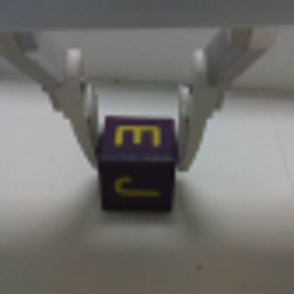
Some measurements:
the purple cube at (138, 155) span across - 3.2 cm
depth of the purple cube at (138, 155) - 16.2 cm
